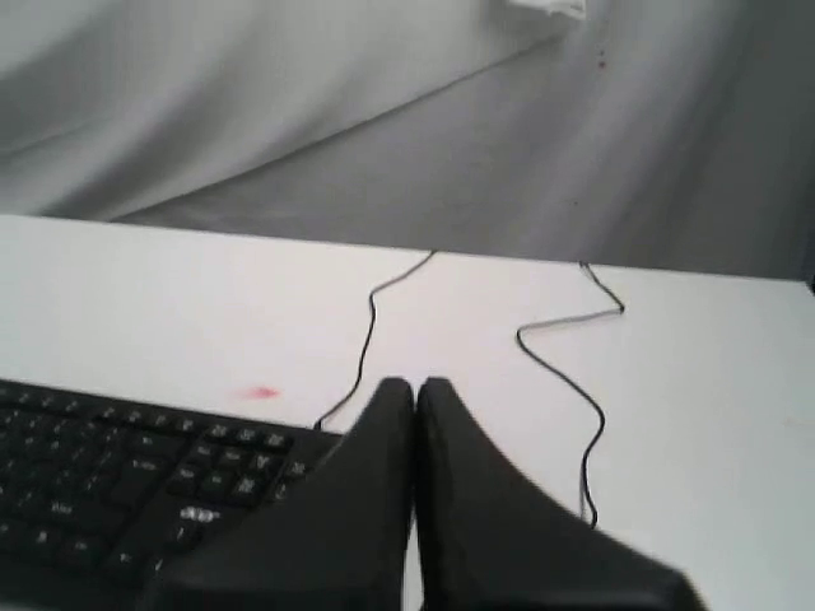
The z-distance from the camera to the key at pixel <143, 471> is 0.36 metres.
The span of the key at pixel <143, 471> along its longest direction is 0.03 metres.
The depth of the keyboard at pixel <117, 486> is 0.35 metres.
